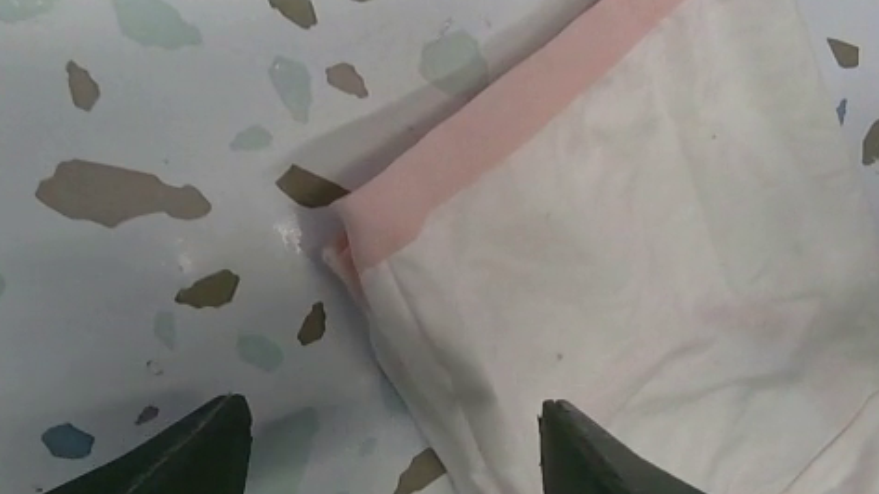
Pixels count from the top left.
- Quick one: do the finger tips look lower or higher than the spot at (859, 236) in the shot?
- The finger tips are lower in the shot.
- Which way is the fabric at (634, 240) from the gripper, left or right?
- I'd say right.
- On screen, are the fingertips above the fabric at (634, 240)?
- No.
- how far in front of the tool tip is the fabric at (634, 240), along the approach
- Around 6.3 centimeters forward.
